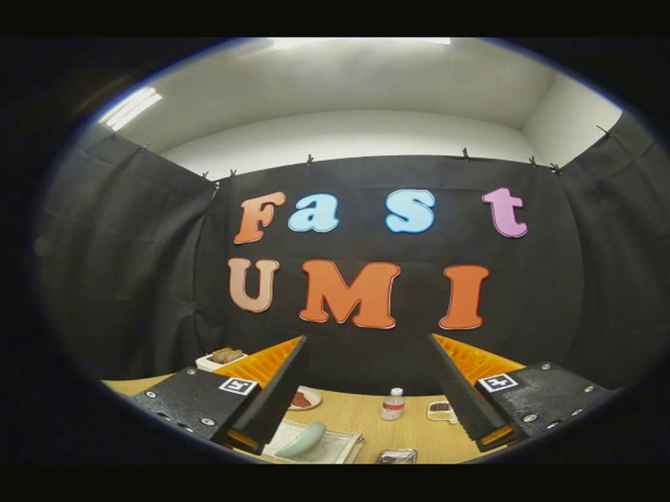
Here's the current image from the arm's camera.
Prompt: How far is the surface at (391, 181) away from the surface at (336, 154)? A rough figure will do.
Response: 0.6 m.

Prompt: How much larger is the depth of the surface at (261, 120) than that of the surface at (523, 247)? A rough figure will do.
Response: 0.9 m.

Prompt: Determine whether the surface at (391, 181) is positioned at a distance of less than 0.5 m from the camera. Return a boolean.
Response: False

